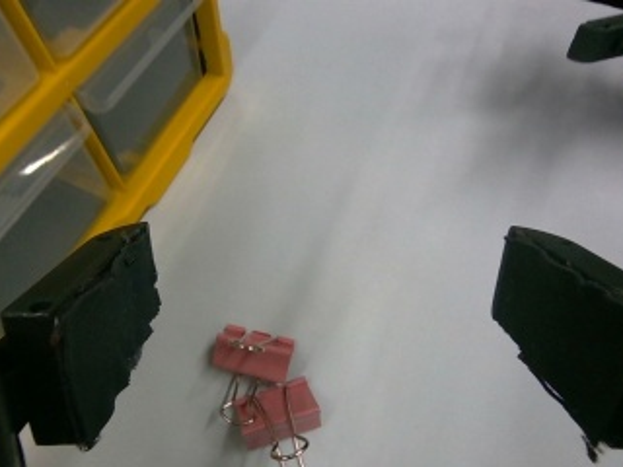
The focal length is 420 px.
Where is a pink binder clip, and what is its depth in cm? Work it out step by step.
Position in the image: (281, 411)
Edge pixels: (246, 440), (319, 414)
Size in the image = √((319 − 246)² + (440 − 414)²) = 77 px
Physical size ≈ 3.9 cm
Depth = focal length × physical size / size in the image = 420 × 3.9 / 77 = 21.3 cm
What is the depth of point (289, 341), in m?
0.245
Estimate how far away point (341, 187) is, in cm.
30.7
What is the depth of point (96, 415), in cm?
7.1
